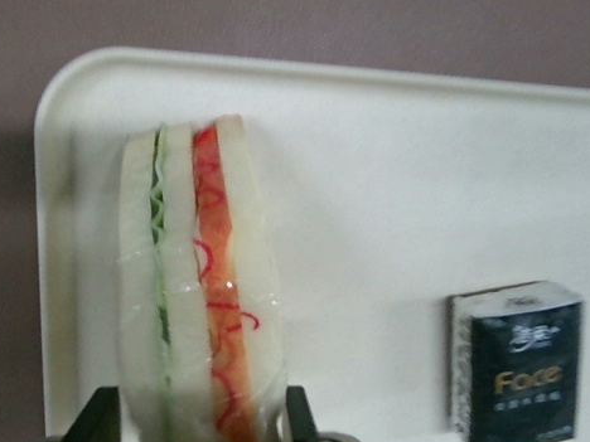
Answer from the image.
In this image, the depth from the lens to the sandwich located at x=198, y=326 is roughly 5.1 inches.
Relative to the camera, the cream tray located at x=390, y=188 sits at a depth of 8.9 inches.
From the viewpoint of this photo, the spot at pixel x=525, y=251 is 9.7 inches away.
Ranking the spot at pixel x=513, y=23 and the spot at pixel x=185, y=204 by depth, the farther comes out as the spot at pixel x=513, y=23.
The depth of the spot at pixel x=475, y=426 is 9.1 inches.
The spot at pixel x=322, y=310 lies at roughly 9.1 inches from the camera.
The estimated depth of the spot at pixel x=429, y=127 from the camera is 8.8 inches.
